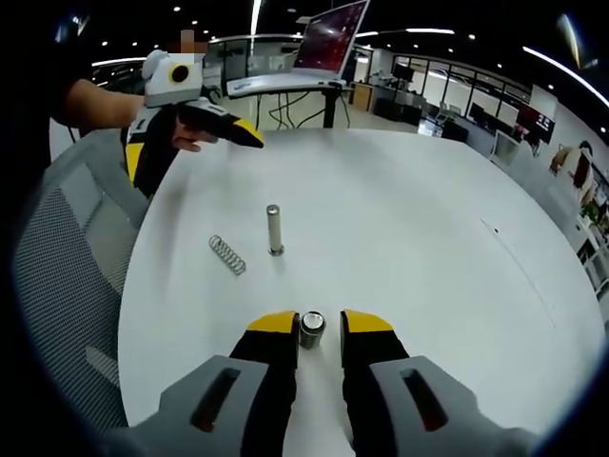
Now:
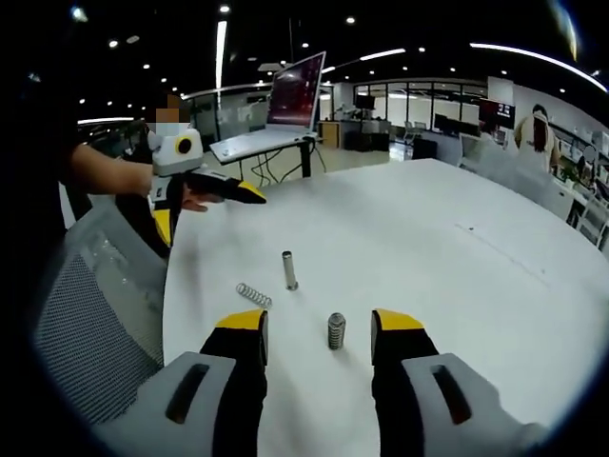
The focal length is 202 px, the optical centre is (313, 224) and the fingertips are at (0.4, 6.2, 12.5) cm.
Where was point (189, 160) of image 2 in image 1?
[184, 90]
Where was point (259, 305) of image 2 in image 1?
[230, 267]
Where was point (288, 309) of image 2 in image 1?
[263, 280]
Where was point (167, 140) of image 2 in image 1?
[161, 66]
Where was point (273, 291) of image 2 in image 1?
[250, 253]
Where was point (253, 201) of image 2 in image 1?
[249, 143]
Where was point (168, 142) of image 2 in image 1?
[162, 68]
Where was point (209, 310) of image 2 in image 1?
[178, 261]
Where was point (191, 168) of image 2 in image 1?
[186, 100]
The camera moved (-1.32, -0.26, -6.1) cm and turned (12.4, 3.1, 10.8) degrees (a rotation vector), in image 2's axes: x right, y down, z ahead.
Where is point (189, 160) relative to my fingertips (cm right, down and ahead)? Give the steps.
In image 1: (184, 90)
Lens distortion: too large to triangulate
Depth ≈ 22.5 cm
Right of the camera ≈ -16.6 cm
Down from the camera ≈ -8.6 cm
Offset = (right, down, depth) − fingertips = (-16.6, -8.6, 22.5) − (0.4, 6.2, 12.5) = (-17.0, -14.8, 10.0) cm
If I closed now, would that point be between the fingertips? no
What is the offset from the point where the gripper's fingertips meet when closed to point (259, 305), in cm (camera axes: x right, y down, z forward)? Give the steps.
In image 1: (230, 267)
Lens distortion: small
With the camera's turn undone = (230, 267) rotated by (-12.4, -3.1, -10.8) degrees = (224, 335)
Disparity in x = 224 − 259 = -35 px
Pixels from centre = 224 − 313 = -89 px
Depth = (focal length × move right − pixels from centre × move ahead) / disparity = (202 × (-1.32) − (-89) × (-6.1)) / (-35) = (-266.64 − 542.9) / (-35) = -809.54 / (-35) = 23.1 cm
Right of the camera ≈ -6.7 cm
Down from the camera ≈ 10.0 cm
Offset = (right, down, depth) − fingertips = (-6.7, 10.0, 23.1) − (0.4, 6.2, 12.5) = (-7.1, 3.8, 10.6) cm
If I closed now, would that point be between the fingertips? no
